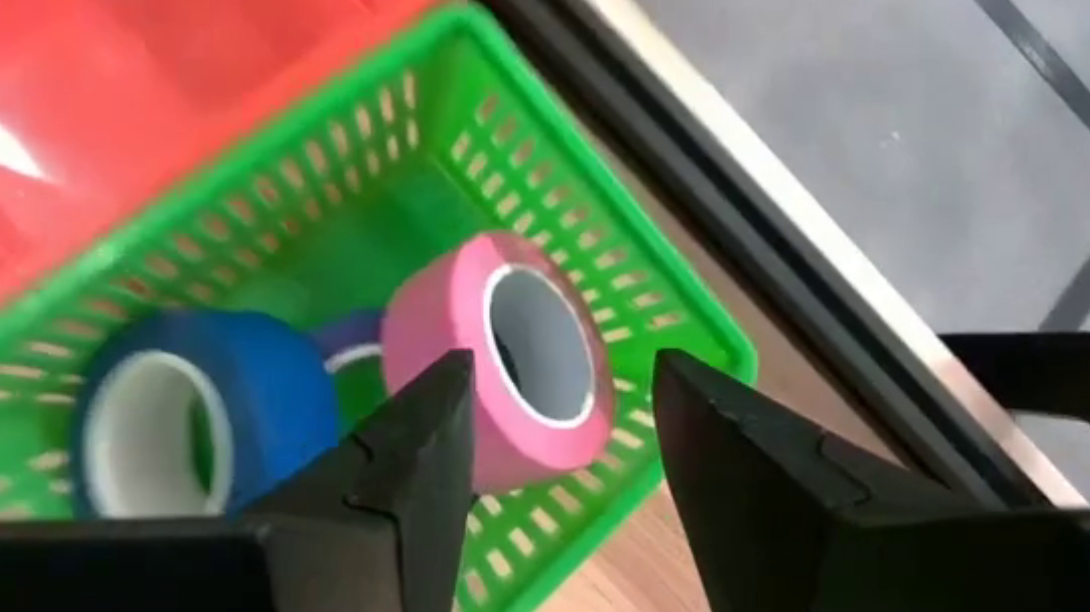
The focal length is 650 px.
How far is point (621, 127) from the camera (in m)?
0.202
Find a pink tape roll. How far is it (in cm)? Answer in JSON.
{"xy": [510, 319], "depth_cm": 15.7}
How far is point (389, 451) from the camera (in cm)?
7.0
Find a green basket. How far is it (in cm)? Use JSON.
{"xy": [430, 151], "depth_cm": 19.4}
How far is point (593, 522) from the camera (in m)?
0.142
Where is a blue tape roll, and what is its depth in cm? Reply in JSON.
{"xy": [232, 361], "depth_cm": 13.5}
